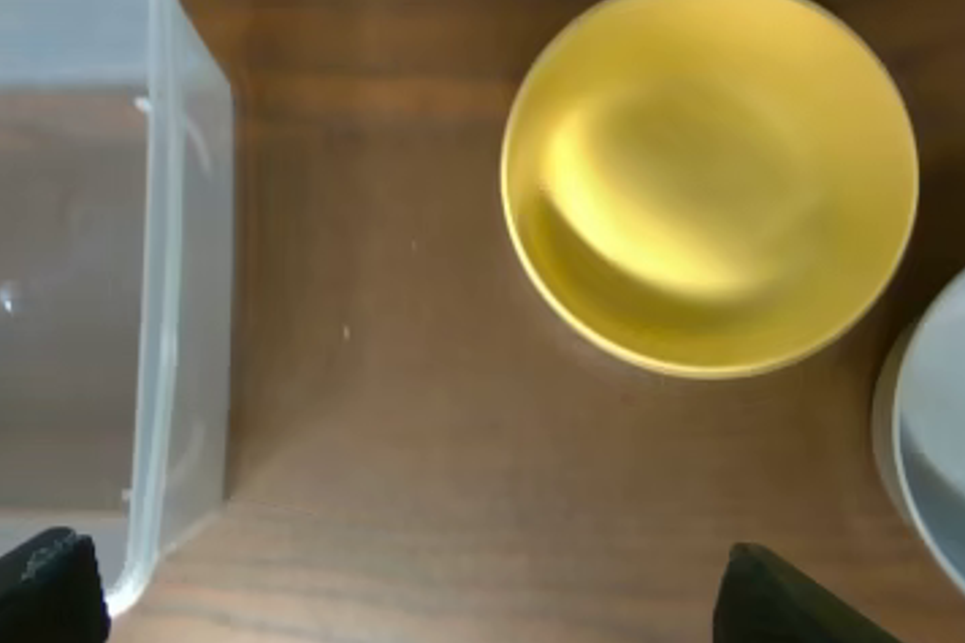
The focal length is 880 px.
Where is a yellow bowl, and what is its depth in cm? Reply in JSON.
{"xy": [708, 156], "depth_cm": 30.1}
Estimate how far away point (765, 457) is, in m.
0.289
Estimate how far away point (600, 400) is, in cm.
29.7
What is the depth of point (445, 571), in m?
0.296
